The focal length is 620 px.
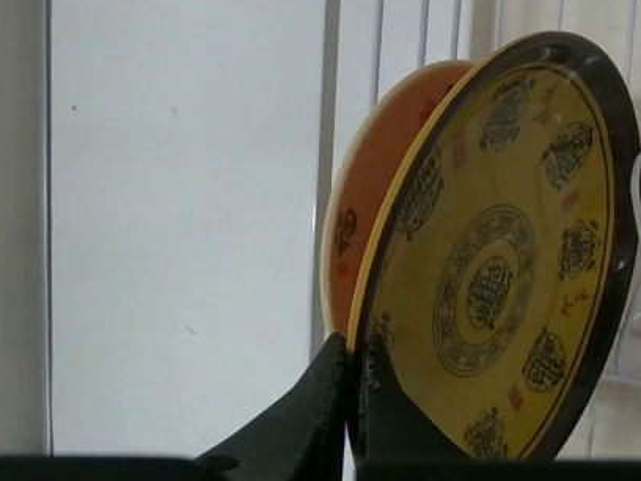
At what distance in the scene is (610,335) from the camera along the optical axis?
22.8 centimetres

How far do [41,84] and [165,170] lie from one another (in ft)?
0.619

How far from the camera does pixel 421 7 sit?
37.0cm

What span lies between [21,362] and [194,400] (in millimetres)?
246

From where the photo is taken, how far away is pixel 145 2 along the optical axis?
0.506 metres

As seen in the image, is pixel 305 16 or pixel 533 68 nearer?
pixel 533 68

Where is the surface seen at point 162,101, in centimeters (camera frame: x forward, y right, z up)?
(49.9, -12.1, 10.7)

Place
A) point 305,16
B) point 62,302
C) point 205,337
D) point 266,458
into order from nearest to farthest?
point 266,458
point 305,16
point 205,337
point 62,302

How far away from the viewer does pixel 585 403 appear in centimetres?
22.1

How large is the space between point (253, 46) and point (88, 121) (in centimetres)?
18.8

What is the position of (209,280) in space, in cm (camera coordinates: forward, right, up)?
(47.6, -8.3, -3.1)

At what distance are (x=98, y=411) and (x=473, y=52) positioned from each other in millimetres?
441

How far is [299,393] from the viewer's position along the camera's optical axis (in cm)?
10.3

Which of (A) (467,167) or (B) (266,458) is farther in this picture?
(A) (467,167)

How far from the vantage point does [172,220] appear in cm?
49.7

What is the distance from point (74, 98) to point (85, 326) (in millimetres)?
199

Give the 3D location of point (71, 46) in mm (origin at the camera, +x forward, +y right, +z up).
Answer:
(561, -213, 166)

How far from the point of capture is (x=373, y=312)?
145 mm

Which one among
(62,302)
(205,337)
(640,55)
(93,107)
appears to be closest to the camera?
(640,55)

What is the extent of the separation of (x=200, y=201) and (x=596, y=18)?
0.301 metres

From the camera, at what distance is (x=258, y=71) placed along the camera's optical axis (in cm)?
44.3

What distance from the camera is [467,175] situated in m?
0.177

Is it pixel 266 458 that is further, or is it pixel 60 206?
pixel 60 206
